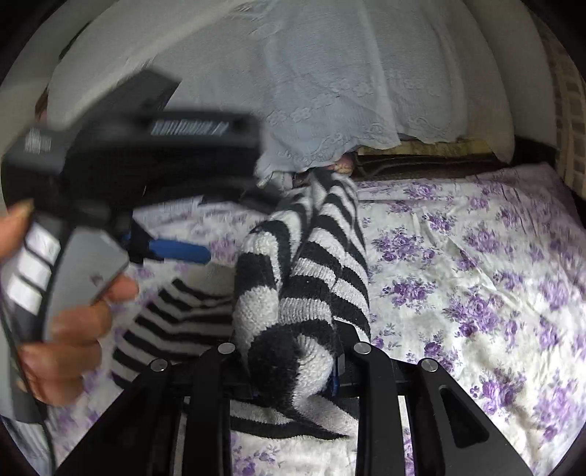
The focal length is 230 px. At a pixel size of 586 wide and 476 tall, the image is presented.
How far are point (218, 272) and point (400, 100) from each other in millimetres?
541

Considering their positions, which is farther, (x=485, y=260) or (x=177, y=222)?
(x=177, y=222)

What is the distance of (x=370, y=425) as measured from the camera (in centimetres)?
4.5

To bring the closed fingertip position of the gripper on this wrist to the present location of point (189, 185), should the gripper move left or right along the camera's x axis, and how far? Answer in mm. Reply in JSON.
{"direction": "left", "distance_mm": 48}

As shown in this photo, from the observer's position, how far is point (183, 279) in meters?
0.313

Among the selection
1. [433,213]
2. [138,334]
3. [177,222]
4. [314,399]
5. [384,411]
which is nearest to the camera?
[384,411]

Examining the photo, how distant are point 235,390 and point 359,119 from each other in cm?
54.9

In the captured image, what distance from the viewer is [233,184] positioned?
0.095 metres

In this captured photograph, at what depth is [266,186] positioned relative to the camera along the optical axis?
4.38 inches

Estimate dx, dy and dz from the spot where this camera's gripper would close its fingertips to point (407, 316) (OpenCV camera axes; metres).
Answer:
(0.120, 0.036, 0.087)

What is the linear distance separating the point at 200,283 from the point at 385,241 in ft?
0.951

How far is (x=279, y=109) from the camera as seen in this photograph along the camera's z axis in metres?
0.485

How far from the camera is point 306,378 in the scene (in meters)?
0.067

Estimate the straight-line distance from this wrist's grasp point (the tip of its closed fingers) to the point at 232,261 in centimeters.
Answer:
28.5

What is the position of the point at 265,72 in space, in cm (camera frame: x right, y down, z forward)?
(-7.4, -44.9, 44.0)

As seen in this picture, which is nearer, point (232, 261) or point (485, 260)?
point (485, 260)

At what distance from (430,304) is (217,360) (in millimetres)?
234

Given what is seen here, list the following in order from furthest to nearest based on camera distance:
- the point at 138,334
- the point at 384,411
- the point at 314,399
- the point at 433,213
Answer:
the point at 433,213
the point at 138,334
the point at 314,399
the point at 384,411

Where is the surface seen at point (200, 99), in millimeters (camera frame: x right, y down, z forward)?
(-267, -427, 497)

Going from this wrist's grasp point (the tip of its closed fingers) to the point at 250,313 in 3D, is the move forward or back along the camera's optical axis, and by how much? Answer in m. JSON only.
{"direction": "back", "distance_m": 0.051}

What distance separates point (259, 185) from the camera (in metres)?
0.106

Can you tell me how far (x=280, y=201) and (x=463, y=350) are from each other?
21.1 cm

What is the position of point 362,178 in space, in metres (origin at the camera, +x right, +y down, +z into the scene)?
(0.177, -0.189, 0.561)

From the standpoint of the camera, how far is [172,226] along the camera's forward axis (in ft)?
1.835

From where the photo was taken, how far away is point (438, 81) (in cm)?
36.4

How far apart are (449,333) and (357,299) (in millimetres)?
141

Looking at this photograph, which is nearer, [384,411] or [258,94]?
[384,411]
